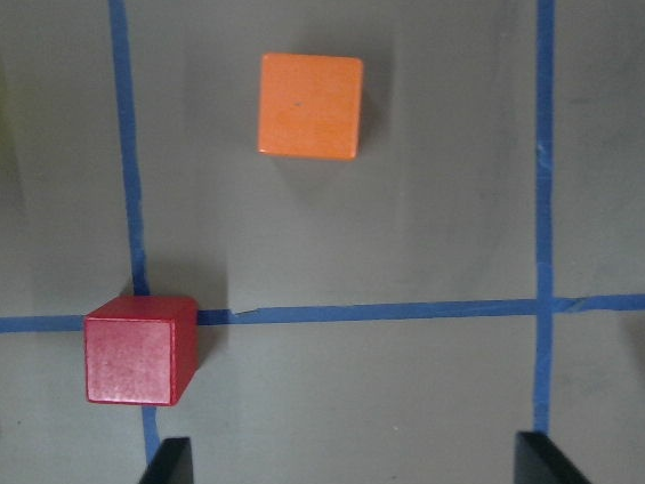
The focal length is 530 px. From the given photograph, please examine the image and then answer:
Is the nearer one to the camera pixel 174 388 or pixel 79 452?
pixel 174 388

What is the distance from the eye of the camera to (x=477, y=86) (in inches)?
12.10

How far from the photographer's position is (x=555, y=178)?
314 mm

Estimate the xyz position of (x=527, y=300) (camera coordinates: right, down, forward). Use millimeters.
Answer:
(124, 36, 323)

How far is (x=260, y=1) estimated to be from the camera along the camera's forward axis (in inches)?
11.88

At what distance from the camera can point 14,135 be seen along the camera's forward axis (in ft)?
1.019

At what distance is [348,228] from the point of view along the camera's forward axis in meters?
0.318

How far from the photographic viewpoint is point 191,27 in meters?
0.304

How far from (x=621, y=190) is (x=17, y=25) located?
36.2 centimetres

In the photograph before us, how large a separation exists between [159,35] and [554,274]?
0.270 meters

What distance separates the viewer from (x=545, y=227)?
31.7cm

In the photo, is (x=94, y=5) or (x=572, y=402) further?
(x=572, y=402)

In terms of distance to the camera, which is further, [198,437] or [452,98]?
[198,437]

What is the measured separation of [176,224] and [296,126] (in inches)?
4.11

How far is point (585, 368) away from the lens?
1.076ft

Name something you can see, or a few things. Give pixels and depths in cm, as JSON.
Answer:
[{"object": "orange block", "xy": [312, 105], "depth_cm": 26.1}, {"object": "red block", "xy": [140, 349], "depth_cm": 27.8}]

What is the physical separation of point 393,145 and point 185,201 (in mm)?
127

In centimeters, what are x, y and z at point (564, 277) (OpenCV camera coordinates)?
(14.5, 2.2, 32.1)
